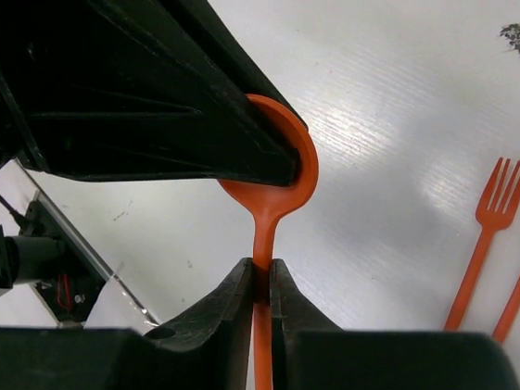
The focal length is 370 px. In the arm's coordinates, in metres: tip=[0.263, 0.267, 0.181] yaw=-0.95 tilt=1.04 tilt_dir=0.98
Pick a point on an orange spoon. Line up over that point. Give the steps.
Orange spoon: pixel (269, 203)
Going straight down, the gripper lands at: (374, 256)
Error right in the image ~ 0.012 m, ignoring height (the point only appears left of the landing spot because of the viewpoint)
Error up in the image ~ 0.024 m
Image right, in the arm's axes = (cos(yaw), sin(yaw)) = (cos(-0.95), sin(-0.95)) = (0.582, -0.813)
Image up, in the arm's axes = (-sin(yaw), cos(yaw)) = (0.813, 0.582)
Move = error right * image right + error up * image up = 0.012 * (0.582, -0.813) + 0.024 * (0.813, 0.582) = (0.026, 0.004) m
Target = tip + move = (0.263, 0.267) + (0.026, 0.004) = (0.289, 0.271) m
Length of the move = sqrt(0.026**2 + 0.004**2) = 0.026 m
Lined up before the move (within 0.02 m)? 0.026 >= 0.02, so no
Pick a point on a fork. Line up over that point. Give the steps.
Fork: pixel (500, 199)
Going straight down, the gripper lands at: (374, 256)
Error right in the image ~ 0.087 m
Error up in the image ~ 0.040 m
Image right, in the arm's axes = (cos(yaw), sin(yaw)) = (cos(-0.95), sin(-0.95)) = (0.582, -0.813)
Image up, in the arm's axes = (-sin(yaw), cos(yaw)) = (0.813, 0.582)
Move = error right * image right + error up * image up = 0.087 * (0.582, -0.813) + 0.040 * (0.813, 0.582) = (0.083, -0.047) m
Target = tip + move = (0.263, 0.267) + (0.083, -0.047) = (0.346, 0.220) m
Length of the move = sqrt(0.083**2 + (-0.047)**2) = 0.095 m
Lined up before the move (within 0.02 m)? 0.095 >= 0.02, so no
